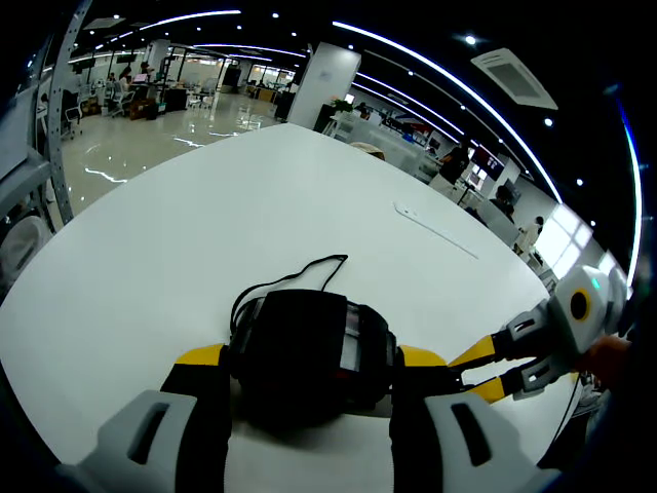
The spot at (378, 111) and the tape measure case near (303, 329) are 6.7 m apart.
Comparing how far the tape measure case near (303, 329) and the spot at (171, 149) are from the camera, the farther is the spot at (171, 149).
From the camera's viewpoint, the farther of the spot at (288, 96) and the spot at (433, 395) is the spot at (288, 96).
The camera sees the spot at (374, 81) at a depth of 4.7 m.
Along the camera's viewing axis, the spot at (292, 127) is 0.8 m out.
